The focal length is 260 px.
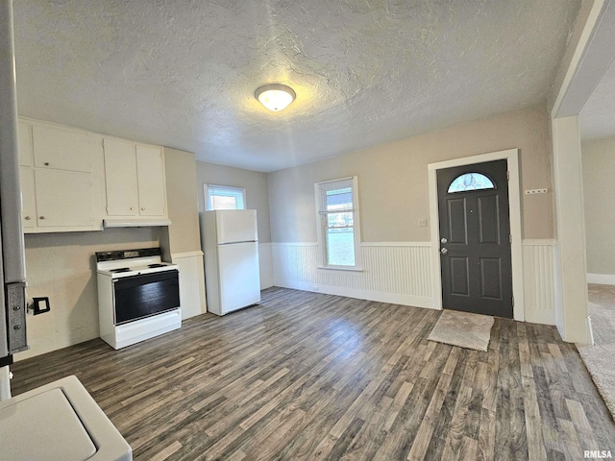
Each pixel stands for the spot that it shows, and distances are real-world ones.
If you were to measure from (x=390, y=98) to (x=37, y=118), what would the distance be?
3.65 m

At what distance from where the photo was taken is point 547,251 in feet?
9.80

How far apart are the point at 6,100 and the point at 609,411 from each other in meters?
3.20

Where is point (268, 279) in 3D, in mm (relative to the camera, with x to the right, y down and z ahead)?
(-843, 1052, 5633)

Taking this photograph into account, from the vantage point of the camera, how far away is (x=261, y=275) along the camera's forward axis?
549cm

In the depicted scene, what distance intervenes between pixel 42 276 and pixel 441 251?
4.92m

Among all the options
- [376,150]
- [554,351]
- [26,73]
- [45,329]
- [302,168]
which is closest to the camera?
[26,73]

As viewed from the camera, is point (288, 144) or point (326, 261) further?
point (326, 261)

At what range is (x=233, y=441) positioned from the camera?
162cm

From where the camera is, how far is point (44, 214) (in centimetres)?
276

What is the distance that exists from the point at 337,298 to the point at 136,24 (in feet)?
13.6

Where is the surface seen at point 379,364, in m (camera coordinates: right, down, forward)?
(0.66, 1.23, 2.38)

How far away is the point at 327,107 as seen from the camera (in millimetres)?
2766

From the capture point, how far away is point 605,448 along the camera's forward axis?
1.43 metres

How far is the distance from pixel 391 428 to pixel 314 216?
3.66 meters

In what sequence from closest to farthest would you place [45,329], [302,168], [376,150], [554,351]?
1. [554,351]
2. [45,329]
3. [376,150]
4. [302,168]

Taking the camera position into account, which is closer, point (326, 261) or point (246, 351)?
point (246, 351)

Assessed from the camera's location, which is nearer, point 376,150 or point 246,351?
point 246,351

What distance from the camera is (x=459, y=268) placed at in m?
3.55

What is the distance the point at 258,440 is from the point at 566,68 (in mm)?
3460

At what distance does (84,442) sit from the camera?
1.77 ft

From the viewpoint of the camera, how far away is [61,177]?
287 cm

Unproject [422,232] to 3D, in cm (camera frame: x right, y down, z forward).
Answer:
(168, 4, 379)
